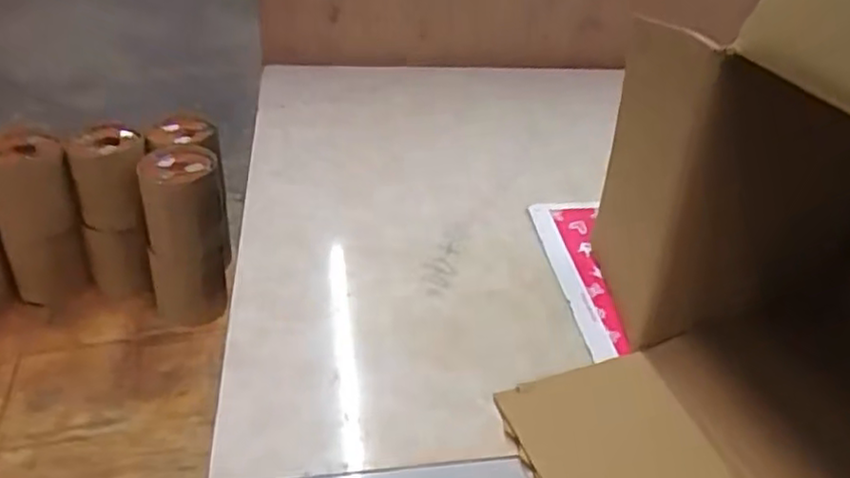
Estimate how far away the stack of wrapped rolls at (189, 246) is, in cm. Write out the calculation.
Edge pixels: (175, 145), (199, 325)
Real size: about 22.5 cm
Size in the image = sqrt((199 - 175)^2 + (325 - 145)^2) = 182 px
Focal length: about 670 px
Depth = focal length * real size / size in the image = 670 * 22.5 / 182 = 82.8 cm
